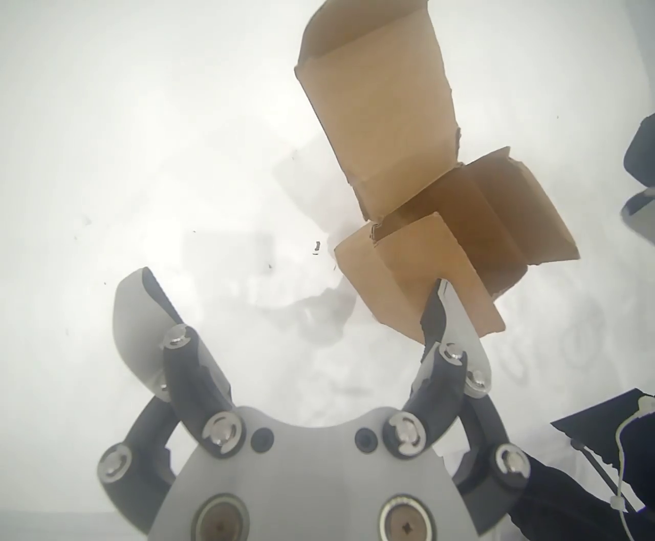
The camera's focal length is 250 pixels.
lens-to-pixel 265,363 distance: 20.2 cm
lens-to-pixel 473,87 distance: 23.7 cm
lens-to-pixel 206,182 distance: 19.7 cm
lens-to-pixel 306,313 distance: 20.8 cm
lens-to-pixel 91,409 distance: 17.9 cm
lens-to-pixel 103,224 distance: 18.4 cm
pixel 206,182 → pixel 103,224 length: 8.7 cm
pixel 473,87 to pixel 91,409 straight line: 45.2 cm
